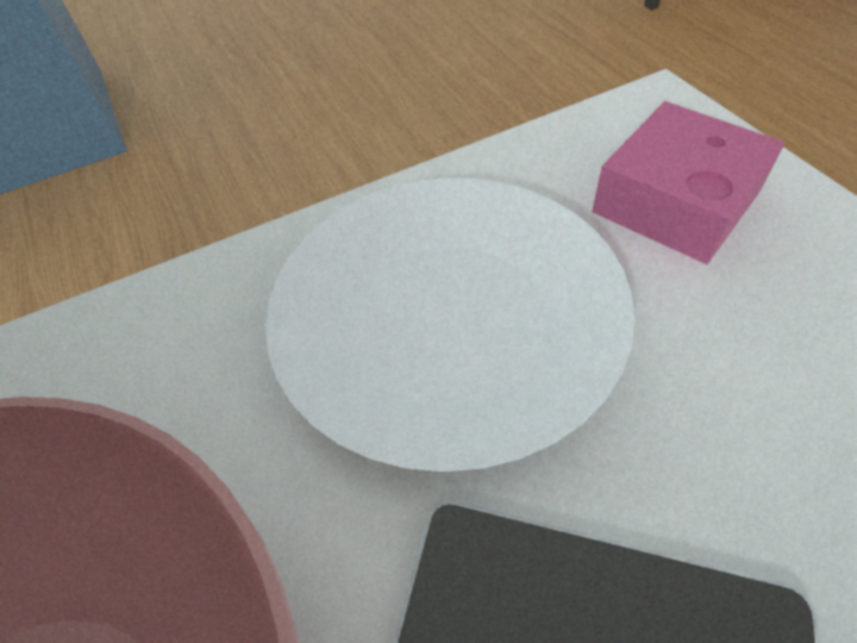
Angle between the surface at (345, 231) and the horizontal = 28 deg
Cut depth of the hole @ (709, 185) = 0.4 cm
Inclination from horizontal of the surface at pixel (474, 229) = 25 deg
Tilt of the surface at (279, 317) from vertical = 63 deg
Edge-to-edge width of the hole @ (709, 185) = 2.3 cm
